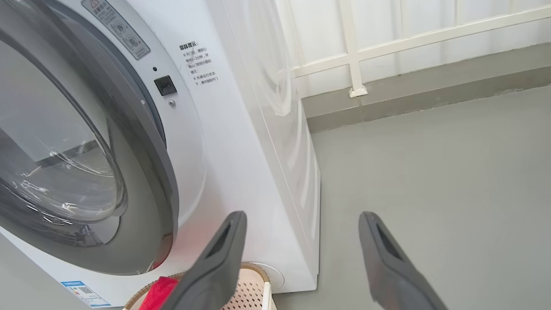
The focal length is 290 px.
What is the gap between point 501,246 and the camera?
50.7 cm

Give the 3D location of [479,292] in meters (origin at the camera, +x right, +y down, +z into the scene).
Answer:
(0.357, 0.240, 0.451)

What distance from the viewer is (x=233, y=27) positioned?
14.60 inches

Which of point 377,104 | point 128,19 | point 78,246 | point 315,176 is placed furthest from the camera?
point 377,104

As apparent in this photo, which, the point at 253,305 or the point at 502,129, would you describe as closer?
the point at 253,305

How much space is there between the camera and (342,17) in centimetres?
105.7

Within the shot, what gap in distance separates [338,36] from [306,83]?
0.224 meters

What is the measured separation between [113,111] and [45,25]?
8.2 centimetres

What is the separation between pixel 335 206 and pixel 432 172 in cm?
28.7

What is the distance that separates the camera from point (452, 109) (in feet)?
3.285

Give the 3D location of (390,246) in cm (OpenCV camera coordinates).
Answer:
(3.5, 2.8, 8.2)

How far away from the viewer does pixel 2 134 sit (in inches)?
18.32

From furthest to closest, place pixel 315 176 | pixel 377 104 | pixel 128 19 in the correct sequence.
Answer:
pixel 377 104 → pixel 315 176 → pixel 128 19

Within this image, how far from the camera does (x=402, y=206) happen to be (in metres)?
0.686

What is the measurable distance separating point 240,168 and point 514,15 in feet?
4.027

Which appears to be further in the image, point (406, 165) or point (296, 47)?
point (296, 47)

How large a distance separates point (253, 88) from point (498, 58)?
45.87 inches

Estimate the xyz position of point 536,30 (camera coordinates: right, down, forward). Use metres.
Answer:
(1.048, -0.505, 1.062)

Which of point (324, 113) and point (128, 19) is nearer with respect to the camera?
point (128, 19)

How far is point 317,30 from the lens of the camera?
1136 millimetres

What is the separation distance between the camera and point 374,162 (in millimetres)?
876

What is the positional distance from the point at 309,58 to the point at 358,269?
896 millimetres

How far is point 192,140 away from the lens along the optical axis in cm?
41.7
